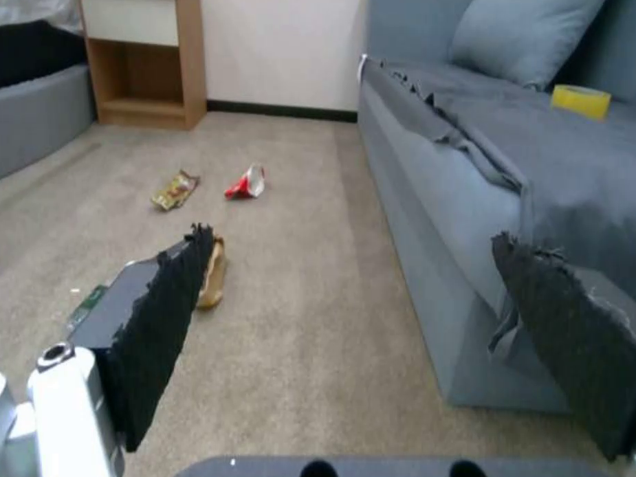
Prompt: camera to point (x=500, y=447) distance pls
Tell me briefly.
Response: 52.8 cm from the camera.

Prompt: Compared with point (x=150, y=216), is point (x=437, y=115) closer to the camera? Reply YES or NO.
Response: YES

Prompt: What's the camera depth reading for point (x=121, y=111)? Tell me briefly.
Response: 149.8 cm, roughly.

